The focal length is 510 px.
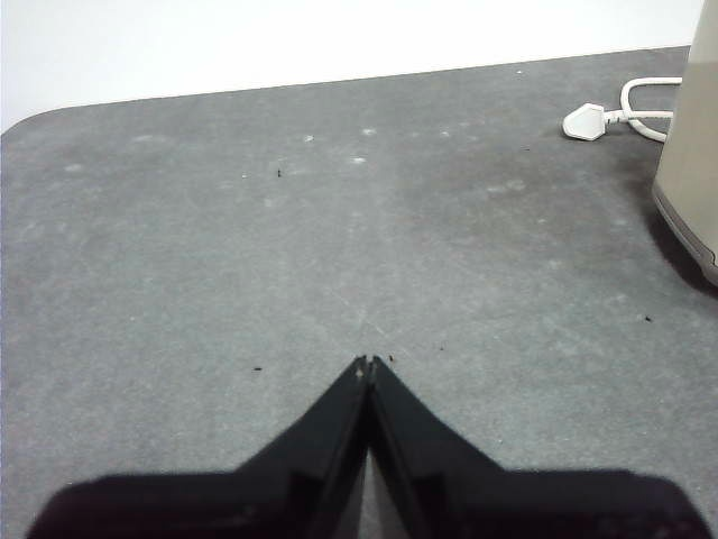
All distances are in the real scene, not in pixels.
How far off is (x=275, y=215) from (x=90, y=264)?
0.136 m

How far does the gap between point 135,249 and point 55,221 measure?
97 millimetres

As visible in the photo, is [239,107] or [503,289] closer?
[503,289]

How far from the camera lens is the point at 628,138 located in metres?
0.477

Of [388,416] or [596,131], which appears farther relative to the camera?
[596,131]

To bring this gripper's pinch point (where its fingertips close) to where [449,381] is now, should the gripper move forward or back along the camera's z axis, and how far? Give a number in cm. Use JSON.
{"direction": "forward", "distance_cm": 12.4}

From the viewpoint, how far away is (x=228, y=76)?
66.0 cm

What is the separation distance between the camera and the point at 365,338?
11.25 inches

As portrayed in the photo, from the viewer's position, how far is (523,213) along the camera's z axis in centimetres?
38.2

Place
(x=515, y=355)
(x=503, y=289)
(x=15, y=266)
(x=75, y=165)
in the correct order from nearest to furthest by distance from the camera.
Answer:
1. (x=515, y=355)
2. (x=503, y=289)
3. (x=15, y=266)
4. (x=75, y=165)

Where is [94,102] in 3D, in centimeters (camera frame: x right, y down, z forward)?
(-35.1, -21.6, 66.1)

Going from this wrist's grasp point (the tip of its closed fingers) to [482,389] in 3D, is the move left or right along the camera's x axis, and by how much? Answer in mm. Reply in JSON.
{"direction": "right", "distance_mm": 57}

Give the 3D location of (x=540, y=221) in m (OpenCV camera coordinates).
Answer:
(0.126, -0.035, 0.371)

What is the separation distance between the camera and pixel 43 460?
0.772ft

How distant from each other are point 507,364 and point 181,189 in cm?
32.5

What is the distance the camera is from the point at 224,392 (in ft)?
0.856

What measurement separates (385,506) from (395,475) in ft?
0.088

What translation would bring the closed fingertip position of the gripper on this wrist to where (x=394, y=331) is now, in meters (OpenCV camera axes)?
(0.015, 0.008, 0.156)

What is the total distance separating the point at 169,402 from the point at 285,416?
61 millimetres

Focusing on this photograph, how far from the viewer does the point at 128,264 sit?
361mm

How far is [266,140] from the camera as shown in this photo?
528 millimetres

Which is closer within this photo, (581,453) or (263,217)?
(581,453)

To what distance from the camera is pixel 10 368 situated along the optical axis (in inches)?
11.21

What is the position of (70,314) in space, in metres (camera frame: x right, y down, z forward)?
(-0.185, 0.028, 0.319)

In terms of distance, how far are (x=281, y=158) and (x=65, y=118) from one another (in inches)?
12.92

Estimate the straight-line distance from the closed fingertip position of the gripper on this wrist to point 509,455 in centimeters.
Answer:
12.1

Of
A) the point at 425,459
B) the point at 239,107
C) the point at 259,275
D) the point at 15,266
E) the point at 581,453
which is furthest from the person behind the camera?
the point at 239,107
